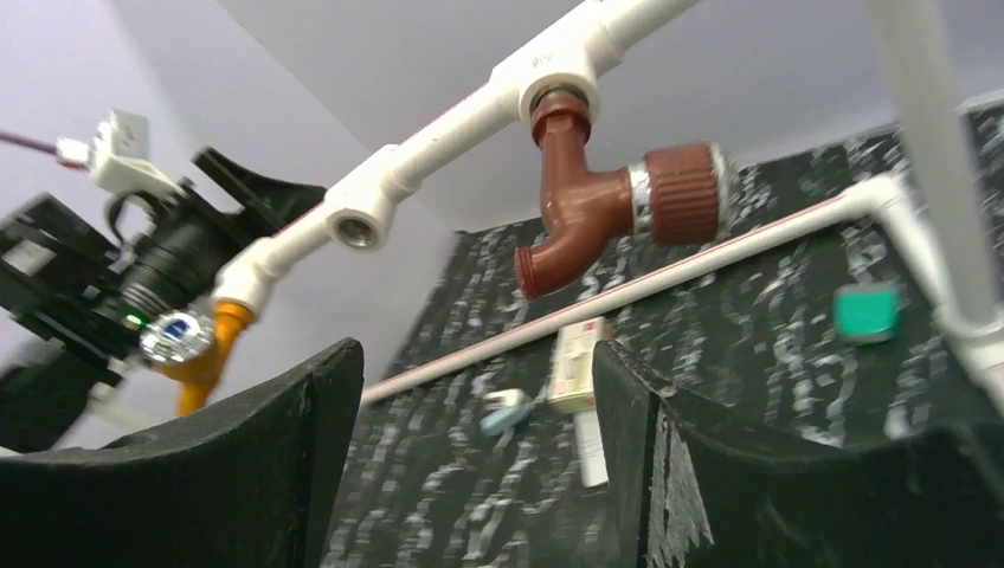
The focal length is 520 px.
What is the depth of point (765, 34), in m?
0.57
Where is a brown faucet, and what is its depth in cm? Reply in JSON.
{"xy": [657, 200], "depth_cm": 17.5}
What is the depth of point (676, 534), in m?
0.08
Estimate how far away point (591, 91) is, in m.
0.22
